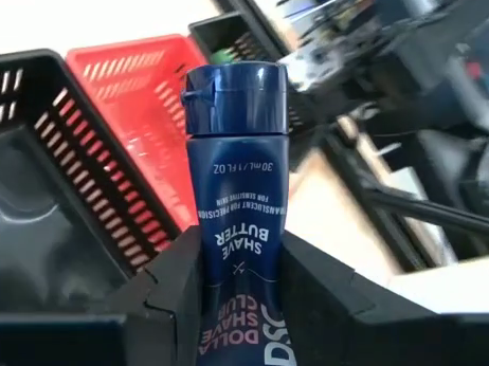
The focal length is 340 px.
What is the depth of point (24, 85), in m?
0.18
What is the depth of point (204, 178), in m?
0.08
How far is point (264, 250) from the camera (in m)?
0.09
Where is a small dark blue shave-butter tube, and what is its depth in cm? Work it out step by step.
Location: (234, 200)
Edge pixels: (198, 217), (285, 214)
Span in the image = √((285 - 198)² + (217 - 214)²) = 87 px
True span ≈ 2.2 cm
Depth = focal length · true span / span in the image = 340 · 2.2 / 87 = 8.6 cm
